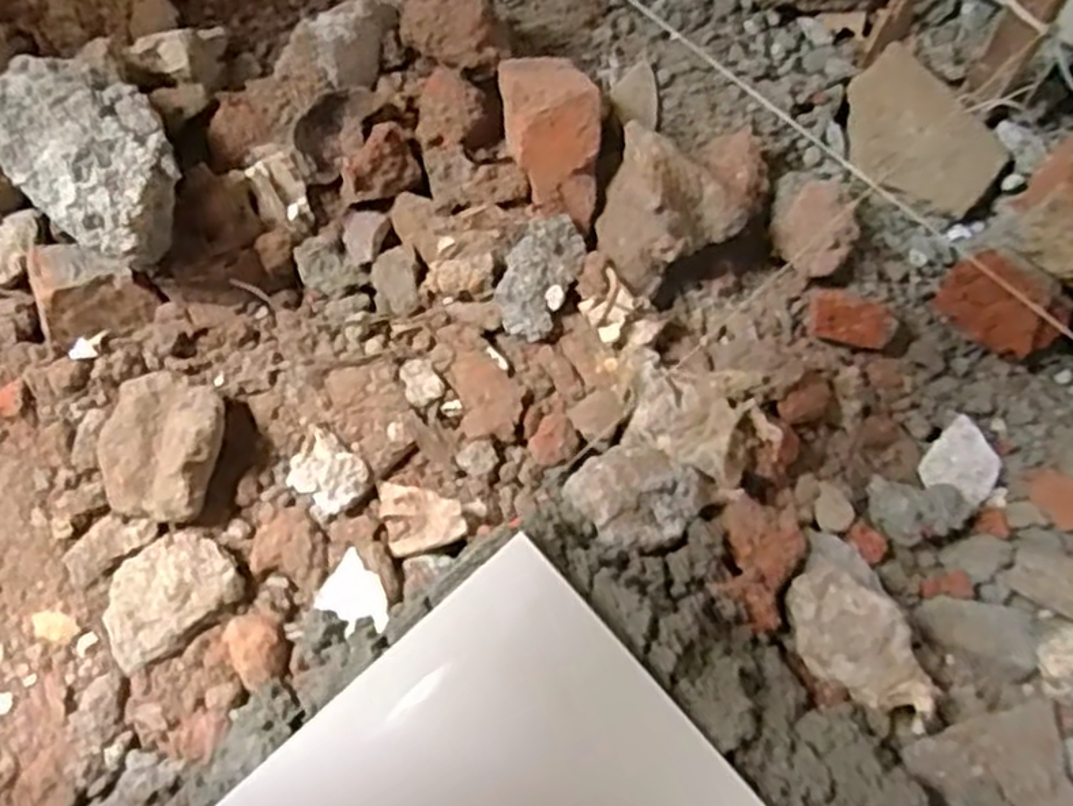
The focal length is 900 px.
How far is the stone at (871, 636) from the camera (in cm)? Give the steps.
Opposite edges: (808, 537), (934, 711)
True size ≈ 9.7 cm
Size in the image = √((934 − 808)² + (711 − 537)²) = 215 px
Depth = focal length × true size / size in the image = 900 × 9.7 / 215 = 40.6 cm
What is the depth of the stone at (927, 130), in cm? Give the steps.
Opposite edges: (853, 78), (981, 200)
True size ≈ 10.2 cm
Size in the image = √((981 − 853)² + (200 − 78)²) = 177 px
Depth = focal length × true size / size in the image = 900 × 10.2 / 177 = 51.9 cm
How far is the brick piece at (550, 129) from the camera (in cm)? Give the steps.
Opposite edges: (541, 57), (541, 200)
True size ≈ 7.1 cm
Size in the image = 200 − 57 = 143 px
Depth = focal length × true size / size in the image = 900 × 7.1 / 143 = 44.7 cm
